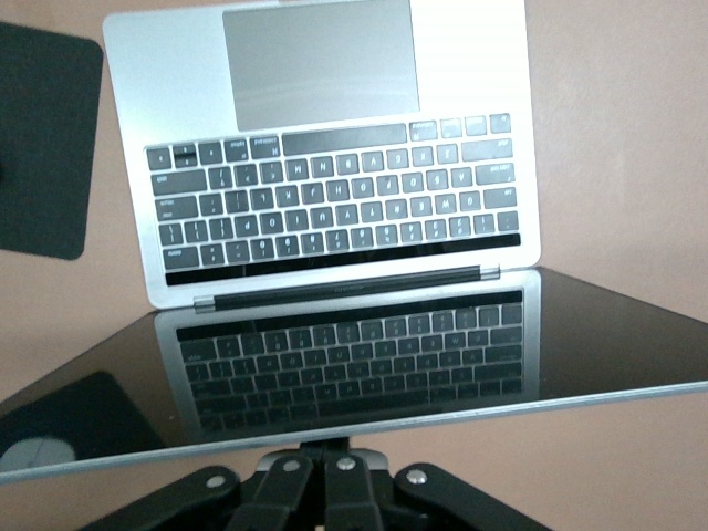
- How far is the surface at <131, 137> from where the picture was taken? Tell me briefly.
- Roughly 12.1 in.
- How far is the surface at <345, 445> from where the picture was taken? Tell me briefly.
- Roughly 5.4 in.
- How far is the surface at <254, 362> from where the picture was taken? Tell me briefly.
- Roughly 8.1 in.
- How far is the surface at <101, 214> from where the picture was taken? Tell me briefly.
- Roughly 12.6 in.
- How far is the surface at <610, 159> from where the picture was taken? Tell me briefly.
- Roughly 13.1 in.
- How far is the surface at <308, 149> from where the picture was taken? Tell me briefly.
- Roughly 12.4 in.
